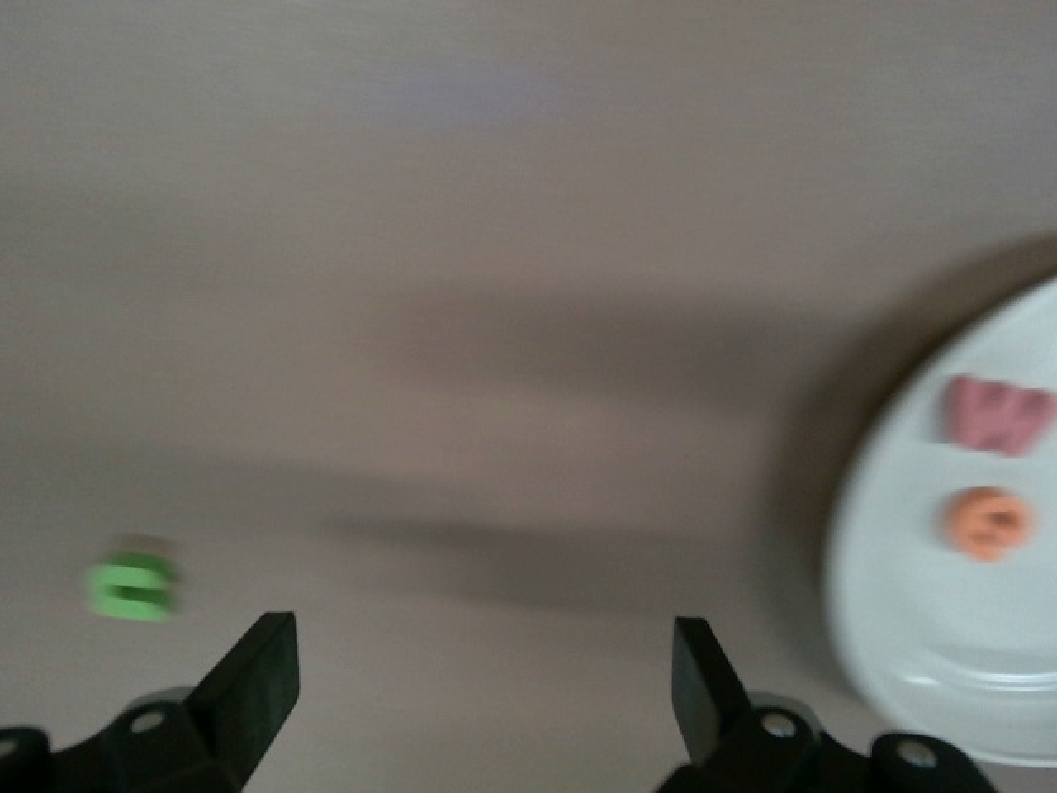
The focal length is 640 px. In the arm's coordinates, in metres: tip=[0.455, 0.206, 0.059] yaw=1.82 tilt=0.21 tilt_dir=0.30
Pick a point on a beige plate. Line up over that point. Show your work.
Beige plate: at (925, 661)
Going straight down, the gripper lands at: (498, 506)
Offset right in the picture: about 0.163 m
Offset up in the picture: about -0.066 m
Picture right, in the arm's axes = (cos(yaw), sin(yaw)) = (cos(1.82), sin(1.82)) = (-0.247, 0.969)
Picture up, in the arm's axes = (-sin(yaw), cos(yaw)) = (-0.969, -0.247)
Move = offset right * picture right + offset up * picture up = 0.163 * (-0.247, 0.969) + (-0.066) * (-0.969, -0.247) = (0.024, 0.174) m
New position = tip + move = (0.455, 0.206) + (0.024, 0.174) = (0.479, 0.380) m
Distance to move = sqrt(0.024^2 + 0.174^2) = 0.176 m
Lined up to begin with (within 0.02 m)? 0.176 >= 0.02, so no
